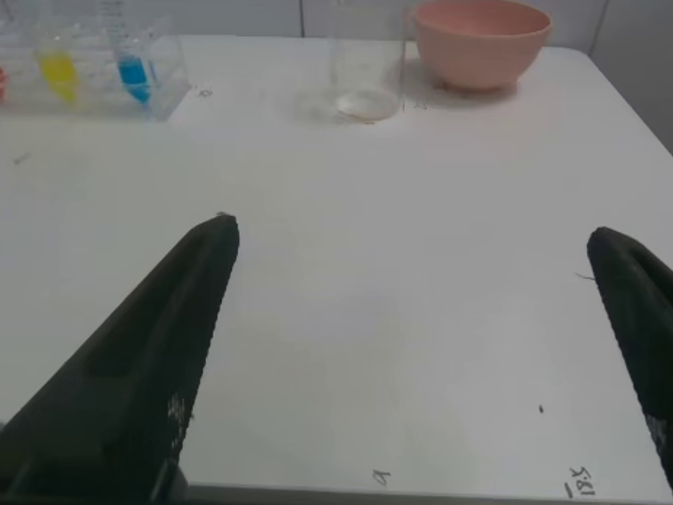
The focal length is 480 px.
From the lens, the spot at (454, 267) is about 12 inches away.
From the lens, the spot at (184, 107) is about 20 inches away.
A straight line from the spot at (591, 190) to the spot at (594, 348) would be 7 inches long.
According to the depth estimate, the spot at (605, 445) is 9 inches from the camera.
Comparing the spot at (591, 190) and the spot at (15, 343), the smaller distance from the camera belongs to the spot at (15, 343).
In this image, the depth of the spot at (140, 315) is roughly 3 inches.
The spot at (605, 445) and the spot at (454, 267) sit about 5 inches from each other.
